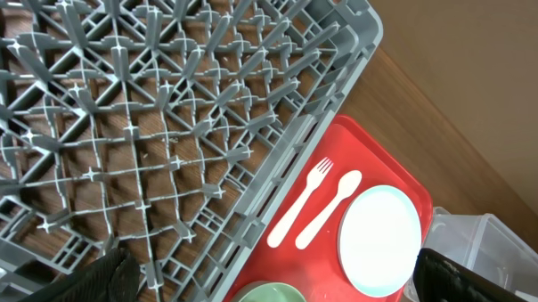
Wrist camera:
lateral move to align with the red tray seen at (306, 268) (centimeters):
right: 4.6
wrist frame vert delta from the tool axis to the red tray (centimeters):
down: 26.6
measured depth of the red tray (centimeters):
43.7
